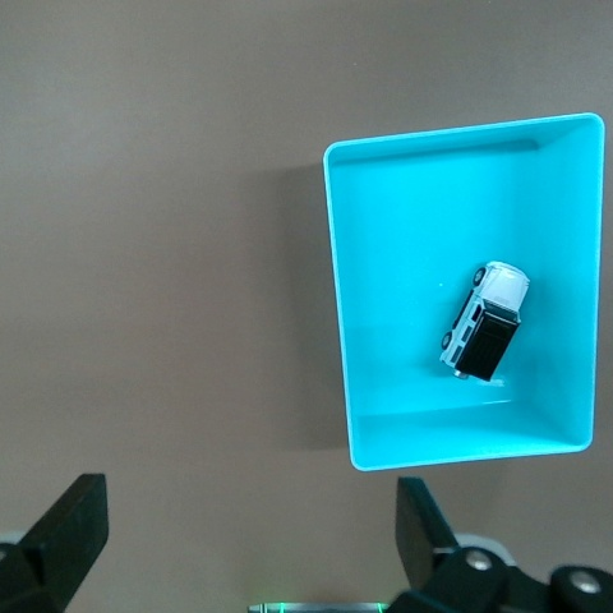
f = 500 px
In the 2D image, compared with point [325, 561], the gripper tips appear higher.
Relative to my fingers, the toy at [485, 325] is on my right.
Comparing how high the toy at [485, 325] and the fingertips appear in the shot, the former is higher.
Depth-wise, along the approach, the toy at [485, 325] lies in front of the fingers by 13.9in.
